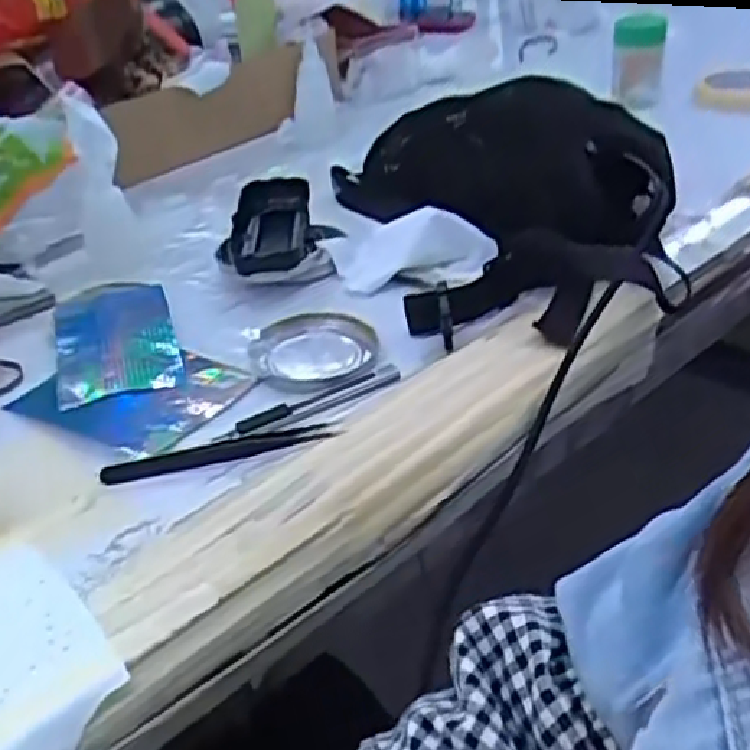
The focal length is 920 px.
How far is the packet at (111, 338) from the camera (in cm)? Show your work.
Opposite edges: (55, 349), (181, 349)
Actual span ≈ 8.5 cm
Span in pixels = 181 - 55 = 126 px
Distance from the camera = focal length * actual span / span in pixels = 920 * 8.5 / 126 = 62.1 cm
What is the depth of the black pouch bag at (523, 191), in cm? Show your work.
Opposite edges: (333, 191), (676, 191)
Actual span ≈ 24.9 cm
Span in pixels = 676 - 333 = 343 px
Distance from the camera = focal length * actual span / span in pixels = 920 * 24.9 / 343 = 66.8 cm
